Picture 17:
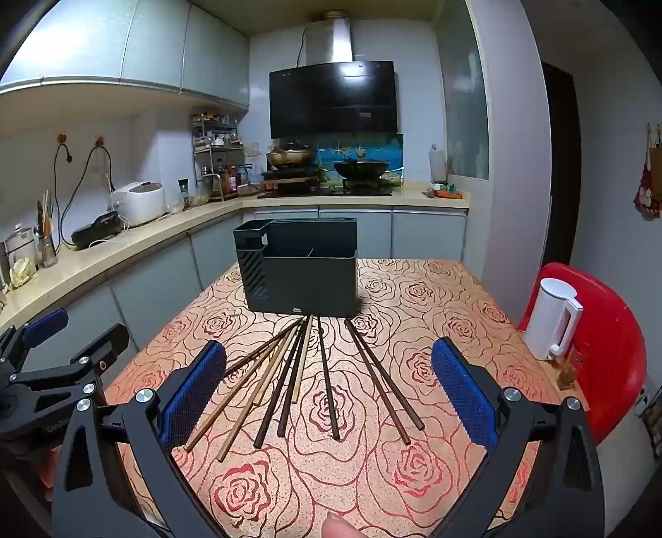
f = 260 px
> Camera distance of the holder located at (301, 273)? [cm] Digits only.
42.3
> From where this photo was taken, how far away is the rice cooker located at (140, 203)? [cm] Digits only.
92.1
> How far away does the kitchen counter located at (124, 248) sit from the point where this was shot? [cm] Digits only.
61.0
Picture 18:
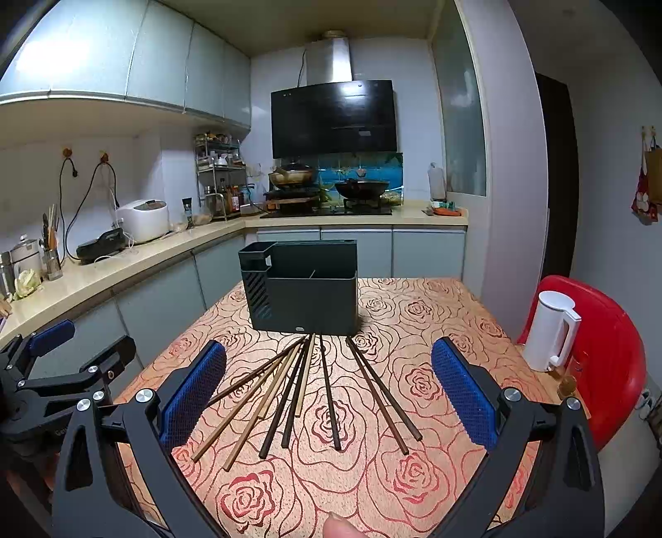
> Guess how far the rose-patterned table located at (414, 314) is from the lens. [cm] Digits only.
50.8
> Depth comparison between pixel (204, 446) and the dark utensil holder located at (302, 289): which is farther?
dark utensil holder located at (302, 289)
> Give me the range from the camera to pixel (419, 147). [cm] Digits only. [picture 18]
152.2
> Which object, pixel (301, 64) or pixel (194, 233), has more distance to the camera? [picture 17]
pixel (301, 64)
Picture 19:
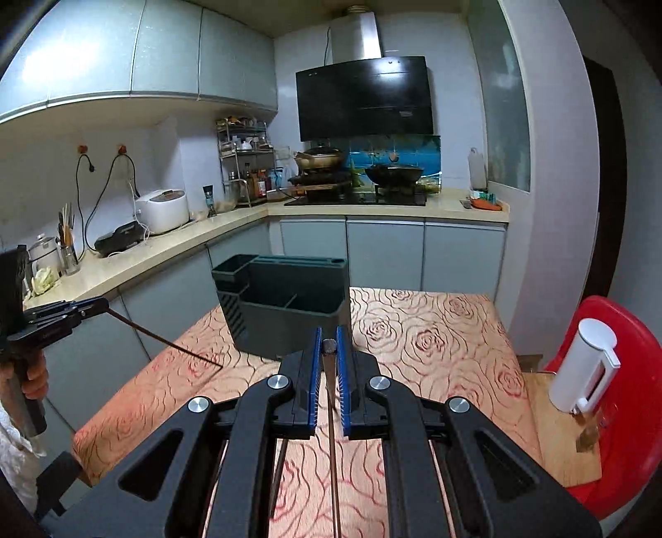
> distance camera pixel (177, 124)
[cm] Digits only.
104.4
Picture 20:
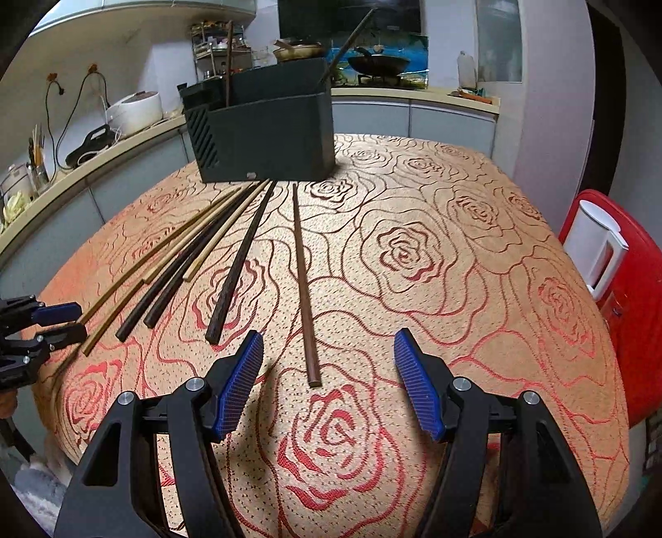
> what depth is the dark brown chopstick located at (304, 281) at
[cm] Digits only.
17.7
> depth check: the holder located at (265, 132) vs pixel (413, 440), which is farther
holder located at (265, 132)
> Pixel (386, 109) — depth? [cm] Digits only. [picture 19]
125.2
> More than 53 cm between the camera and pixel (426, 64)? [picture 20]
yes
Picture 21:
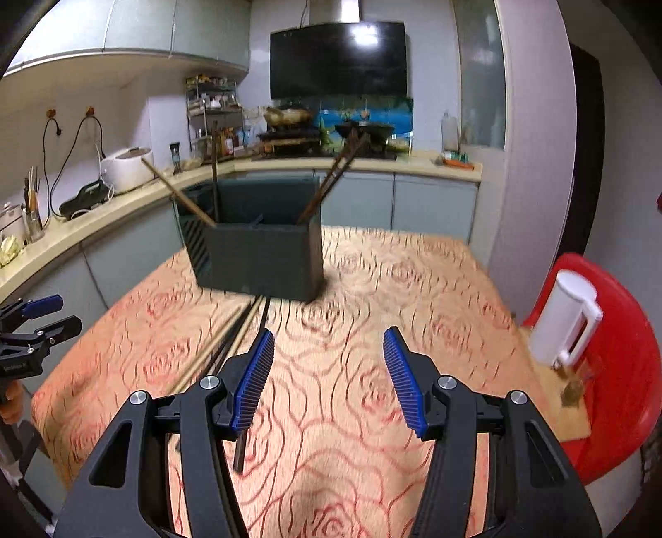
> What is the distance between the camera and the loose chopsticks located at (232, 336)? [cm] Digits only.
29.6
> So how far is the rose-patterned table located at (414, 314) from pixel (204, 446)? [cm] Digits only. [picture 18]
44.9
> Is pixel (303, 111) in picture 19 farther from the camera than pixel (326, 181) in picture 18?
no
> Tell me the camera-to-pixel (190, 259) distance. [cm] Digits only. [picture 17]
94.4
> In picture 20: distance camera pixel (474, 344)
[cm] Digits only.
12.9
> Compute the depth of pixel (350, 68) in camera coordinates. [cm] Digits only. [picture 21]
113.6
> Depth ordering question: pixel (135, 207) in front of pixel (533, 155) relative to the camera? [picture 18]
no
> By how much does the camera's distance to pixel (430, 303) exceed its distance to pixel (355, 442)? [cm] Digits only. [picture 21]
16.4
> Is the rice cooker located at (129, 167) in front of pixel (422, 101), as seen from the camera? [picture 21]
yes
